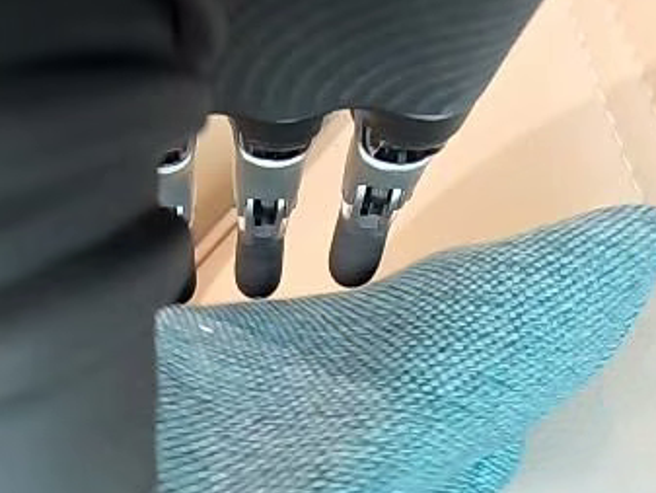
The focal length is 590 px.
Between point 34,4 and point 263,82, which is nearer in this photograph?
point 34,4

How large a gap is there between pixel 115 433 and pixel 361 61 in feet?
0.18

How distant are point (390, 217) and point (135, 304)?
0.09 metres

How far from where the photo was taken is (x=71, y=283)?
52 mm

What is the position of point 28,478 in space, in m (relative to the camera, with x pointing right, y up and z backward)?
(-0.030, -0.023, -0.052)

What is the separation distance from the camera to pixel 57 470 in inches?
2.13

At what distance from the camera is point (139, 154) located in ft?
0.18

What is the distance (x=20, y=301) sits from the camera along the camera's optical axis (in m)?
0.05

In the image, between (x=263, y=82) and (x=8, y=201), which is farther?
(x=263, y=82)

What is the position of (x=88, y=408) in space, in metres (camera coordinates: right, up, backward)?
(-0.024, -0.016, -0.055)

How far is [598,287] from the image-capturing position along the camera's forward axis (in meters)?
0.12

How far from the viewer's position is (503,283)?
0.375ft

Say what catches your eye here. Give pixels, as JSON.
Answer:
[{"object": "cushion", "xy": [425, 353]}]

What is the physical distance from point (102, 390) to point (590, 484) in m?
0.11

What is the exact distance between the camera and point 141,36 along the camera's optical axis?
5.2 centimetres

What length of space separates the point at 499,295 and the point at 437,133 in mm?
31

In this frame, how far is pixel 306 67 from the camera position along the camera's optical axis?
79mm
